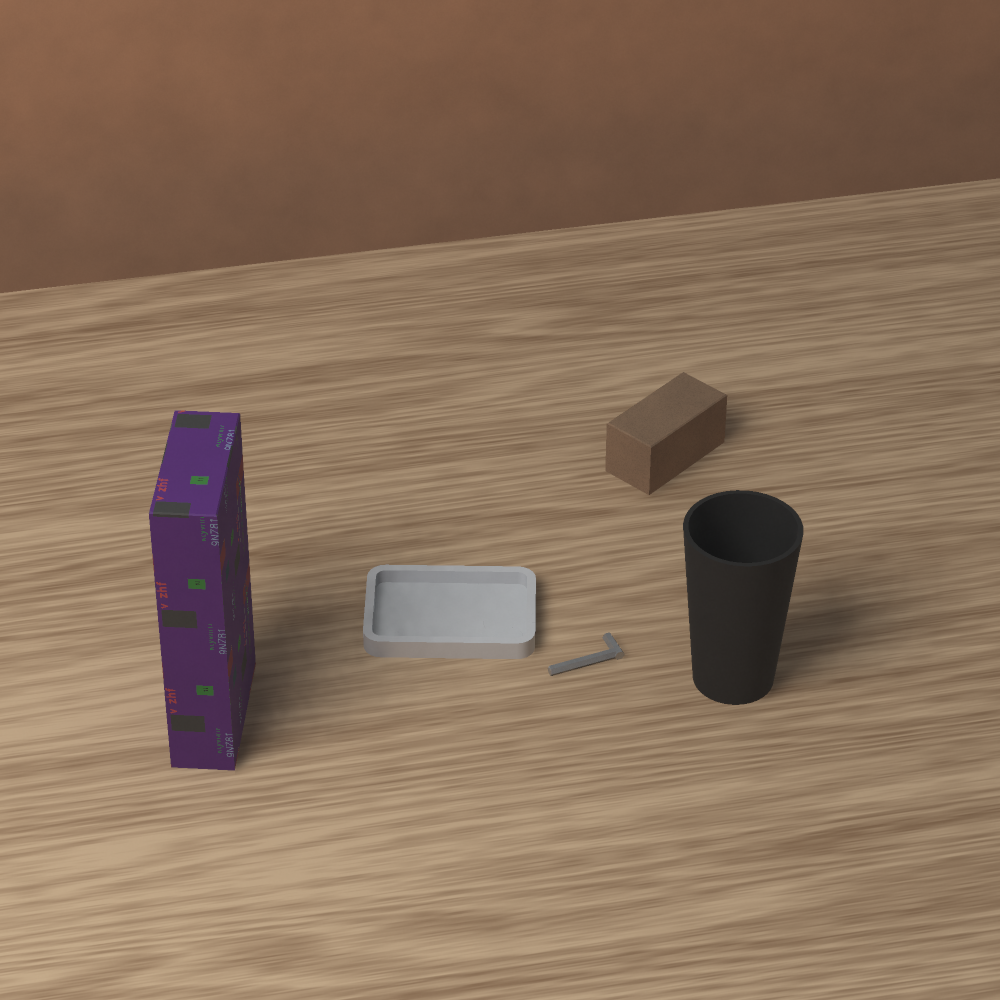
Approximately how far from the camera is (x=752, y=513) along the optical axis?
1771 mm

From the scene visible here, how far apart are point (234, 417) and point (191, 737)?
0.184 meters

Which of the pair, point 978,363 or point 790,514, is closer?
point 790,514

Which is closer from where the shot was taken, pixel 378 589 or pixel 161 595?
pixel 161 595

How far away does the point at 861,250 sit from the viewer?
2.160 m

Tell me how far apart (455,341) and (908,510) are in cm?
33.8

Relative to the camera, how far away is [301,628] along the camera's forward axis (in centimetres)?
184.5

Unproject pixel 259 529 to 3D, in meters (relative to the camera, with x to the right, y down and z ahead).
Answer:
(-0.150, 0.018, 1.918)

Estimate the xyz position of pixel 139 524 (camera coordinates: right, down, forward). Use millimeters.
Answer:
(-225, 15, 1921)

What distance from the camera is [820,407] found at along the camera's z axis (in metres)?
2.018

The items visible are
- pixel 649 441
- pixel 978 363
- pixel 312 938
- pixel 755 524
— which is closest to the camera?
pixel 312 938

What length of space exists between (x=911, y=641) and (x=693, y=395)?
23.0 cm

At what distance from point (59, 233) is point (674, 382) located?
0.513 metres

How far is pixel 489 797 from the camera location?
1733 mm

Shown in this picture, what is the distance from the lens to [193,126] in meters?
2.194

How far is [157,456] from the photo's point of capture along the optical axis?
1975 mm

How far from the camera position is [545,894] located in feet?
5.493
